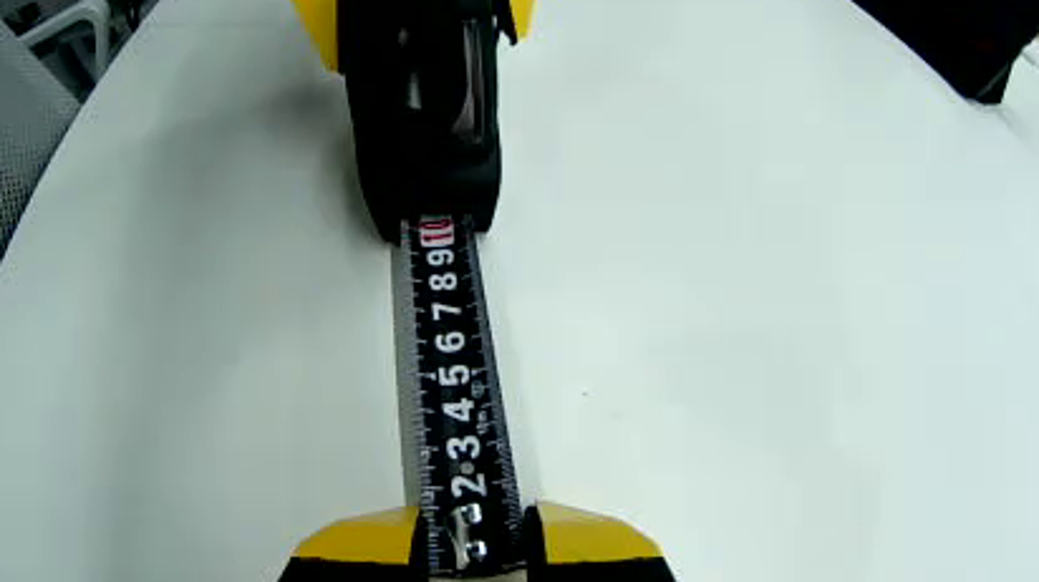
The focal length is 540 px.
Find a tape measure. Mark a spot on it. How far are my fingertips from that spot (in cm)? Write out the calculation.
Where the fingertips would meet: at (478, 503), depth: about 12.5 cm
Tape measure: at (472, 510), depth: about 11.8 cm
Forward = object depth - fingertip depth = 11.8 - 12.5 = -0.7 cm
Right of the fingertips: about -0.2 cm
Down from the fingertips: about -0.2 cm
Total distance = sqrt(forward^2 + right^2 + down^2) = sqrt((-0.7)^2 + (-0.2)^2 + (-0.2)^2) = 0.8 cm
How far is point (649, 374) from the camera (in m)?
0.146
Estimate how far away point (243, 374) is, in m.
0.149
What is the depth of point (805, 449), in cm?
12.7
